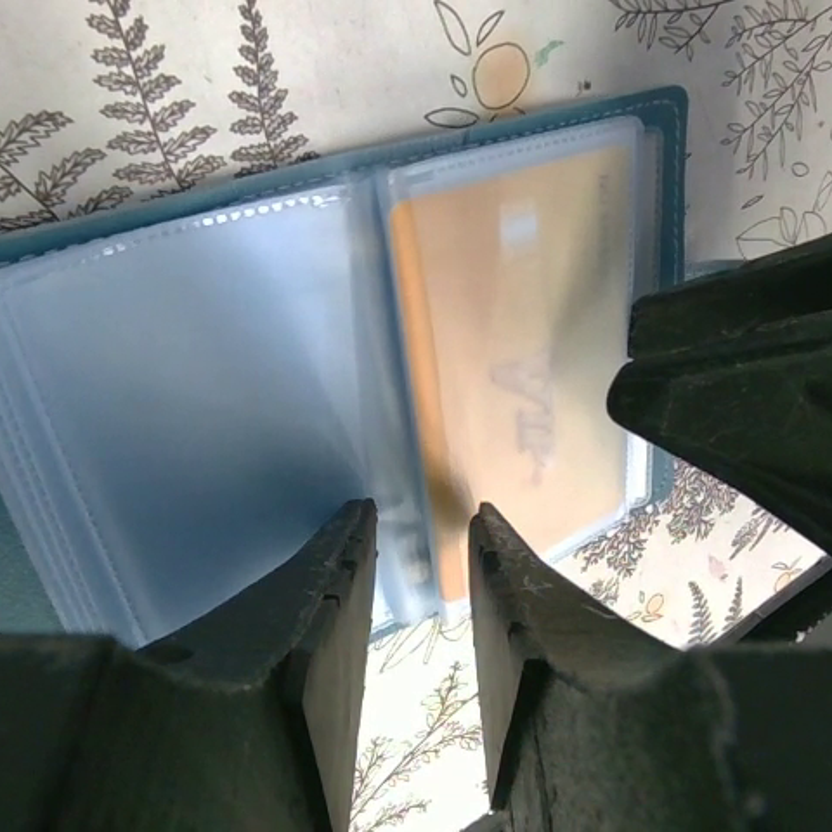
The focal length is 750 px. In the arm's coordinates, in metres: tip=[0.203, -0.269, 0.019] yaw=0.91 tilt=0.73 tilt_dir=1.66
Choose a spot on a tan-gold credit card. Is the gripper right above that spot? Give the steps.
Tan-gold credit card: at (508, 241)
Spot straight below the gripper: (405, 507)
Gap right in the image ≈ 0.022 m
Gap up in the image ≈ 0.052 m
Image right, in the arm's axes = (cos(yaw), sin(yaw)) = (cos(0.91), sin(0.91)) = (0.614, 0.790)
Image up, in the arm's axes = (-sin(yaw), cos(yaw)) = (-0.790, 0.614)
Move = gap right * image right + gap up * image up = 0.022 * (0.614, 0.790) + 0.052 * (-0.790, 0.614) = (-0.028, 0.049) m
New position = tip + move = (0.203, -0.269) + (-0.028, 0.049) = (0.175, -0.220) m
Length of the move = sqrt((-0.028)^2 + 0.049^2) = 0.056 m
Lined up (within 0.02 m)? 0.056 >= 0.02, so no
